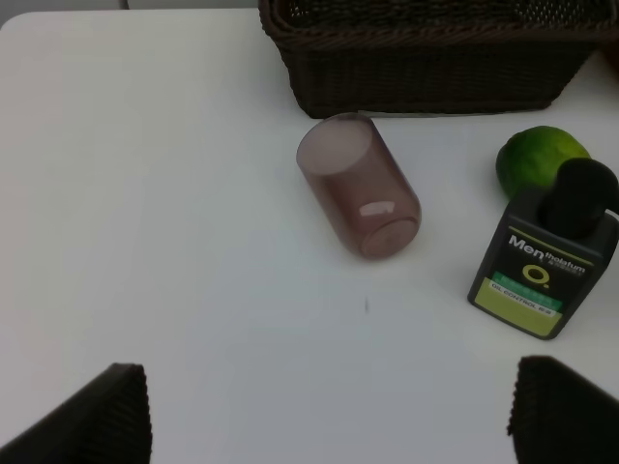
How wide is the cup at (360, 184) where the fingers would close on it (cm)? 5.5 centimeters.
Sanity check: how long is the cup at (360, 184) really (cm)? 11.3 centimeters.
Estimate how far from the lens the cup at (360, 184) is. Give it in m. 0.409 meters.
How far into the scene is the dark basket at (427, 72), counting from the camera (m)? 0.485 meters.
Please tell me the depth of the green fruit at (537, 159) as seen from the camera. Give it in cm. 44.0 centimeters.
